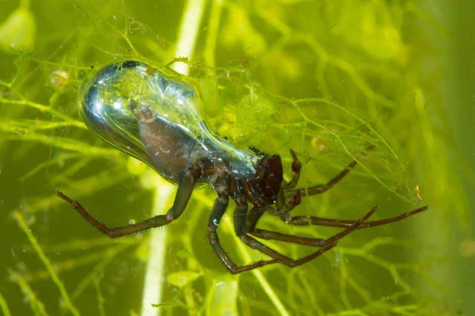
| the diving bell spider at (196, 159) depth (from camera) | 4.5cm |
